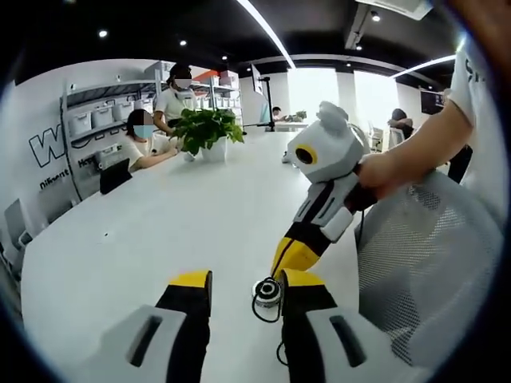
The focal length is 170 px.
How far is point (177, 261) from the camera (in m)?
0.27
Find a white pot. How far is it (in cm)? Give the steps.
Pixel: (215, 155)
Endpoints: (201, 149), (226, 149)
Size in pixels = 226 - 201 = 25 px
True size ≈ 13.1 cm
Depth = focal length · true size / size in pixels = 170 · 13.1 / 25 = 89.1 cm
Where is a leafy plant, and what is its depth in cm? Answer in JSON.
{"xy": [200, 128], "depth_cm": 73.6}
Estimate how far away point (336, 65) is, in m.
3.80
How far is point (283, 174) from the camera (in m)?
0.61
